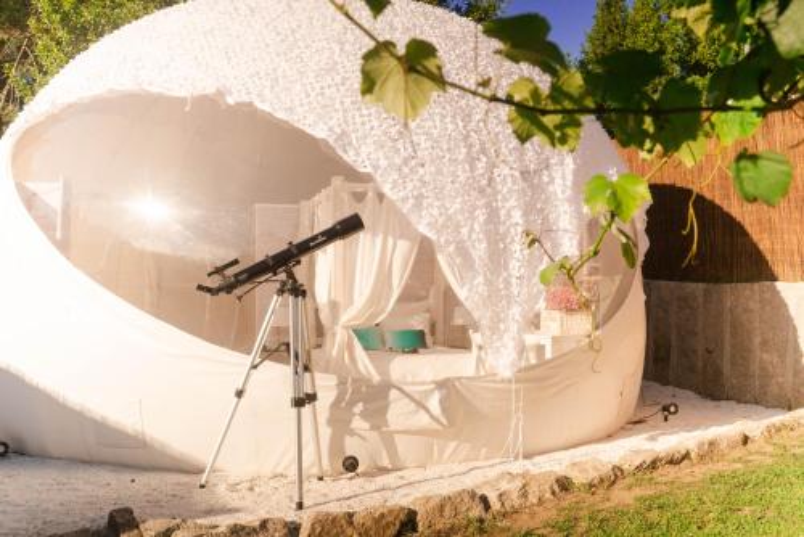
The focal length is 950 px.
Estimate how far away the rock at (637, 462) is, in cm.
575.4
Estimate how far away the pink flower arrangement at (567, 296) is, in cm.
798.4
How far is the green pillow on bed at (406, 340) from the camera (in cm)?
890.6
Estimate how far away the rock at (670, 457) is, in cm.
594.5
